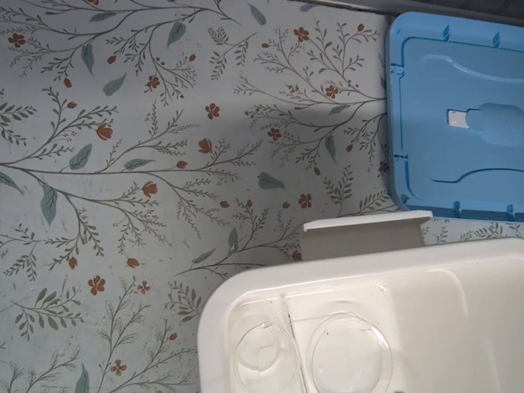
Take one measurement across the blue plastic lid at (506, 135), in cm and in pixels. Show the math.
True span ≈ 24.7 cm
Edges: (502, 219), (512, 26)
Span in pixels = √((512 - 502)² + (219 - 26)²) = 193 px
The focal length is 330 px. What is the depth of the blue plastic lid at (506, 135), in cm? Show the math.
Distance from the camera = focal length · true span / span in pixels = 330 · 24.7 / 193 = 42.2 cm
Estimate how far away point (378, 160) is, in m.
0.396
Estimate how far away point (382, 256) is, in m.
0.197
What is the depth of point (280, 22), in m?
0.397
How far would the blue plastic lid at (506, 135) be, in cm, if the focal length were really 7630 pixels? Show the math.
Distance from the camera = focal length · true span / span in pixels = 7630 · 24.7 / 193 = 976.5 cm
